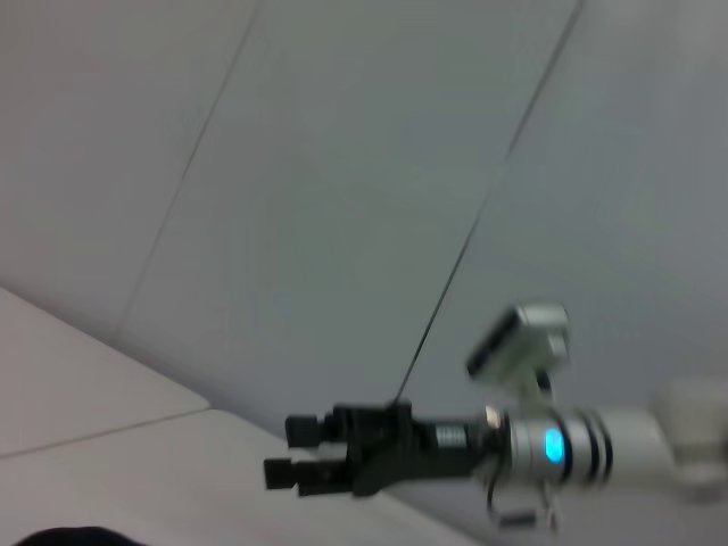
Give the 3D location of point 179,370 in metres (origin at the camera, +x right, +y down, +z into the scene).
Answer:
(-0.219, 0.116, 0.861)

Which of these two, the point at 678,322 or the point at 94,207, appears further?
the point at 94,207

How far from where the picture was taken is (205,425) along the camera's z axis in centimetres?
74.8

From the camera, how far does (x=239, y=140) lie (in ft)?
2.773

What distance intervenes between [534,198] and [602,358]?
0.187 meters

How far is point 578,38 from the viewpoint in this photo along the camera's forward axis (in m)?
0.750

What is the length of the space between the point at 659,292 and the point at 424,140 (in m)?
0.300

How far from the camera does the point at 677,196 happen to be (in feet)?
2.382

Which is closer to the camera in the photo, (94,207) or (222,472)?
(222,472)

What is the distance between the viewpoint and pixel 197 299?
85.6 centimetres

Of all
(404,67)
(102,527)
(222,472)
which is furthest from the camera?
(404,67)

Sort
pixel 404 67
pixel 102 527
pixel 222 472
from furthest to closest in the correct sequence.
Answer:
pixel 404 67, pixel 222 472, pixel 102 527

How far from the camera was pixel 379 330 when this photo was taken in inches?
31.58

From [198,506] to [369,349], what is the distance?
0.301 metres

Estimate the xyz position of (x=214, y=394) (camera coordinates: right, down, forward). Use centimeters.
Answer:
(-17.3, 14.3, 84.9)

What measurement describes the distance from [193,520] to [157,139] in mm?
506

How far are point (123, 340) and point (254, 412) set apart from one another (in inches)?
7.65

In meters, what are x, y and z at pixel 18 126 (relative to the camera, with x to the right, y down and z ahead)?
(-0.438, -0.196, 0.910)

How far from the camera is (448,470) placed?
18.08 inches

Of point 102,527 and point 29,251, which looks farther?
point 29,251

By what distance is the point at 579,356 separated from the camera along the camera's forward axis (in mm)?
746

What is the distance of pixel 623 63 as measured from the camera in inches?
29.08

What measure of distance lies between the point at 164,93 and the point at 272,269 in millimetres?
261
